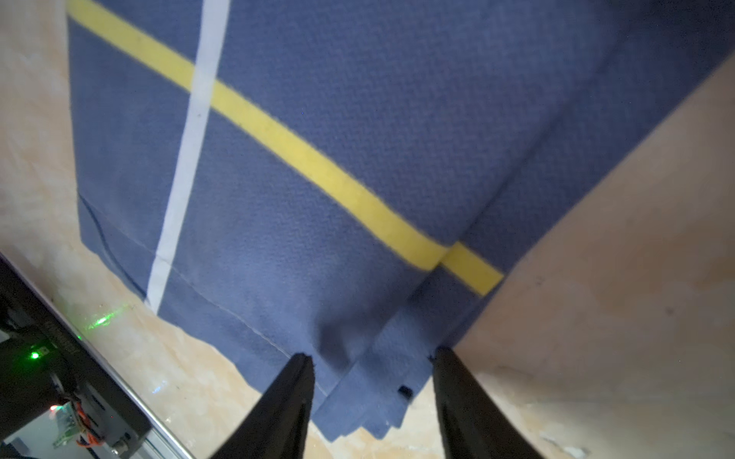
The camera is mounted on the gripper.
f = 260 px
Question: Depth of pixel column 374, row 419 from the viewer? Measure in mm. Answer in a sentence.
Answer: The range from the camera to pixel column 374, row 419 is 112 mm.

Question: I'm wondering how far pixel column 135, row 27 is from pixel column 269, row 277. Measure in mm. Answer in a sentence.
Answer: As the crow flies, pixel column 269, row 277 to pixel column 135, row 27 is 85 mm.

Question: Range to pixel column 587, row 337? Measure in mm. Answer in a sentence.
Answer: In this image, the depth of pixel column 587, row 337 is roughly 76 mm.

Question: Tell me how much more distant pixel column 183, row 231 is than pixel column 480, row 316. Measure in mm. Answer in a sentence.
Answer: Seen from the camera, pixel column 183, row 231 lies further off than pixel column 480, row 316 by about 21 mm.

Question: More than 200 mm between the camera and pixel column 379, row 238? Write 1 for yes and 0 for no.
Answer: 0

